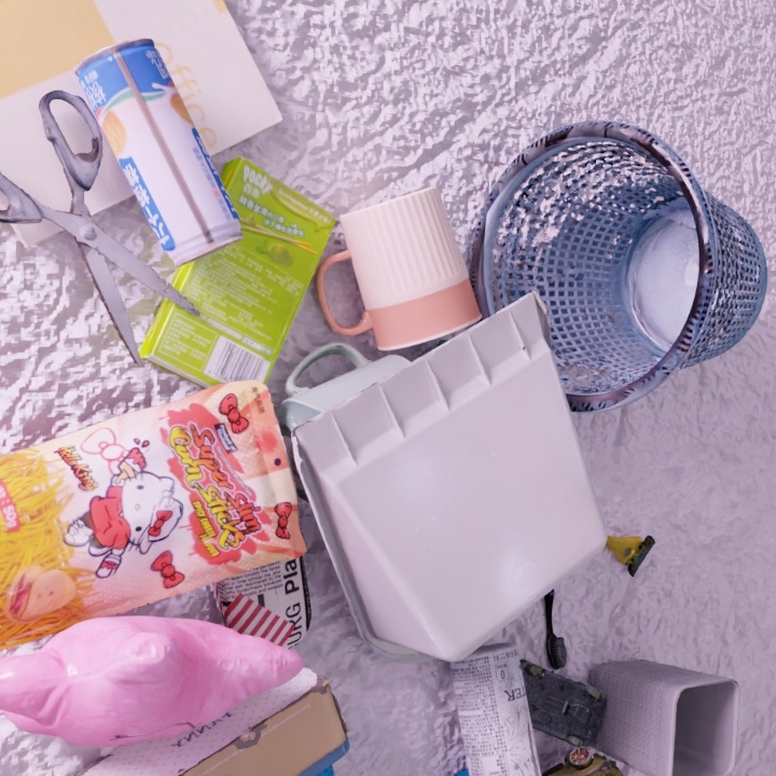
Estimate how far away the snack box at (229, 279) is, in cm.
69.8
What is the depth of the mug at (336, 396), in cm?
72.6
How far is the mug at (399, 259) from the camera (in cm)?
75.2
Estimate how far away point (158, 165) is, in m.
0.604
